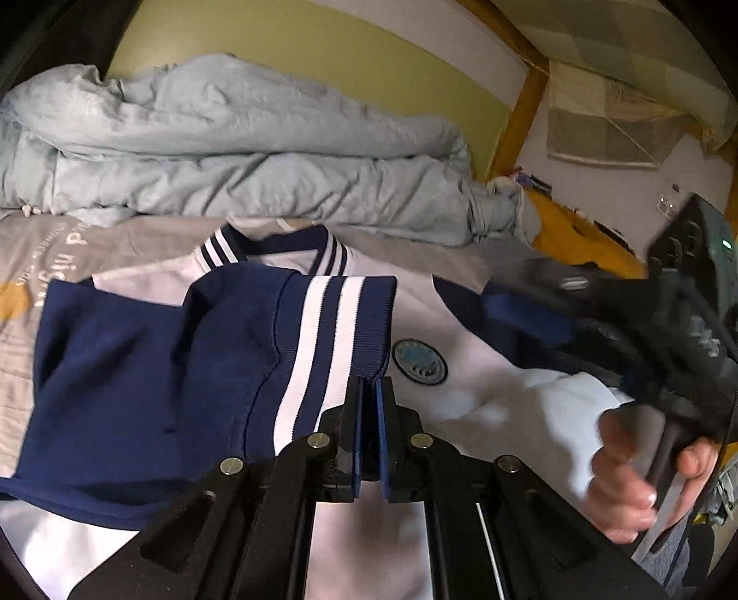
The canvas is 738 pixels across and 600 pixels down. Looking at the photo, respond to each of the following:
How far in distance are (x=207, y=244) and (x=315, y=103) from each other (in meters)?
0.317

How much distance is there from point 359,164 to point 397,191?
0.088m

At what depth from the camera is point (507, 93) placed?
834mm

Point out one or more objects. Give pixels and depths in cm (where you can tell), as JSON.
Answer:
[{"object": "rumpled pale blue duvet", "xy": [231, 153], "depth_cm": 34.2}, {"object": "bed", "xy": [28, 259]}, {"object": "round badge", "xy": [420, 363], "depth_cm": 26.6}]

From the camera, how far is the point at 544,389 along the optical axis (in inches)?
10.43

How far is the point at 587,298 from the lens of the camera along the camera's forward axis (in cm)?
7.8

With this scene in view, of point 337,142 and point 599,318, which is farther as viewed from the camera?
point 337,142

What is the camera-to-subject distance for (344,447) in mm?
72

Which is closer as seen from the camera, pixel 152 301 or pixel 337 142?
pixel 152 301

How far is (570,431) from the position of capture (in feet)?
0.739

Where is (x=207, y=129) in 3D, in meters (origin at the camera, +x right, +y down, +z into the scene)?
(-0.221, -0.250, 0.283)

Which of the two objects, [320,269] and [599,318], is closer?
[599,318]

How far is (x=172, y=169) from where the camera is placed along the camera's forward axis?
293 mm

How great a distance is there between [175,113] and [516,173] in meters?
1.234

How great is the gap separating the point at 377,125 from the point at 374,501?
56.5cm

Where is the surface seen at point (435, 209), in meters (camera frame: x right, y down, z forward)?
(0.140, -0.211, 0.555)

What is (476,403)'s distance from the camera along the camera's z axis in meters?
0.239

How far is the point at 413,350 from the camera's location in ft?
0.912
